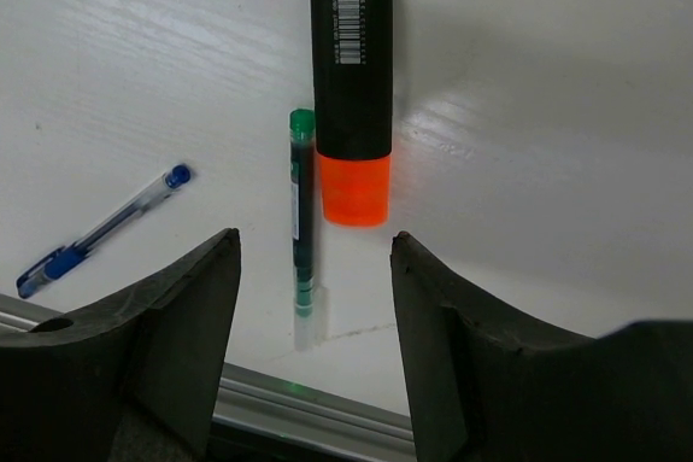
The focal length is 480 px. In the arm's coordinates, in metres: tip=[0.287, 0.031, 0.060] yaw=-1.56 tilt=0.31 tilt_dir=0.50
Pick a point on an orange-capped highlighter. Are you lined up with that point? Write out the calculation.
Orange-capped highlighter: pixel (352, 51)
Spot straight below the gripper: (330, 181)
Offset right in the image ≈ 0.007 m
Offset up in the image ≈ 0.050 m
Image right, in the arm's axes = (cos(yaw), sin(yaw)) = (cos(-1.56), sin(-1.56)) = (0.011, -1.000)
Image up, in the arm's axes = (-sin(yaw), cos(yaw)) = (1.000, 0.011)
Move = offset right · image right + offset up · image up = 0.007 · (0.011, -1.000) + 0.050 · (1.000, 0.011) = (0.050, -0.006) m
New position = tip + move = (0.287, 0.031) + (0.050, -0.006) = (0.337, 0.025) m
Length of the move = √(0.050² + (-0.006)²) = 0.050 m
Lined up (within 0.02 m)? 0.050 ≥ 0.02, so no
